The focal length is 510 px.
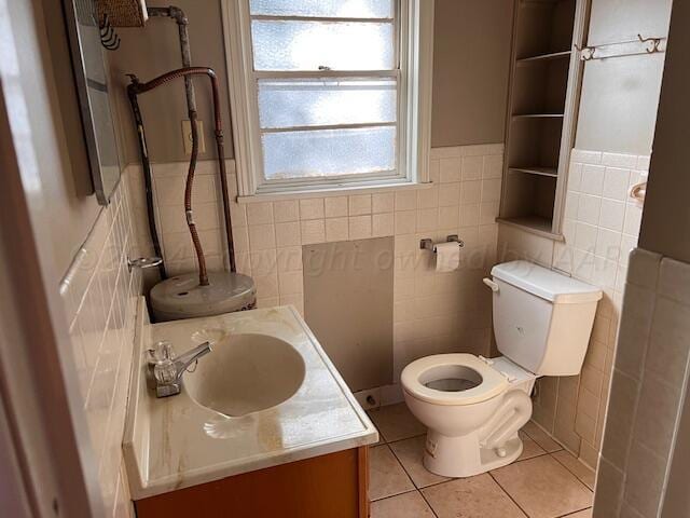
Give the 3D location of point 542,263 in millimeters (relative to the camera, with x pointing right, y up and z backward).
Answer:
(927, -23, -2408)

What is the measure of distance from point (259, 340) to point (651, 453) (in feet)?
3.98

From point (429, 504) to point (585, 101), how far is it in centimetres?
174

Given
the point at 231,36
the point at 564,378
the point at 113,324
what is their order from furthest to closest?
1. the point at 564,378
2. the point at 231,36
3. the point at 113,324

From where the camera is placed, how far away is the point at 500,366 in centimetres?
238

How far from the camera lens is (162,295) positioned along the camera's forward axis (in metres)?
1.91

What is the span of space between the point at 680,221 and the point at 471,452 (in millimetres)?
1827

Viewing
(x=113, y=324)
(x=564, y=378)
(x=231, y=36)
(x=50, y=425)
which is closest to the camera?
(x=50, y=425)

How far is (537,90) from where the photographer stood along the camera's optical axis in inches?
98.3

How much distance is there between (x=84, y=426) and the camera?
1.60 ft

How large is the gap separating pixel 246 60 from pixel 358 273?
1.06 meters

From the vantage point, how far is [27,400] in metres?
0.39

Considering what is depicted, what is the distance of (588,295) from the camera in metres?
2.09

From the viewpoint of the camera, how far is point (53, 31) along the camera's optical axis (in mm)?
688

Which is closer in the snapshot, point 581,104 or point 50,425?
point 50,425

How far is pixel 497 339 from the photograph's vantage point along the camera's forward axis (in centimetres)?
246

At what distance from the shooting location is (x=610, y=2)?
192 cm

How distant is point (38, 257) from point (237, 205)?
183cm

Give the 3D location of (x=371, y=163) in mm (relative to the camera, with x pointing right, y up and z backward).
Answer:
(127, 457, -2463)

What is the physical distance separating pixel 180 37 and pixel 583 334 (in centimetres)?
198

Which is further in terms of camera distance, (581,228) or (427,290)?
(427,290)

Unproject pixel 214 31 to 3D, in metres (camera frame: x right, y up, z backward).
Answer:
(-0.51, 0.88, -1.99)
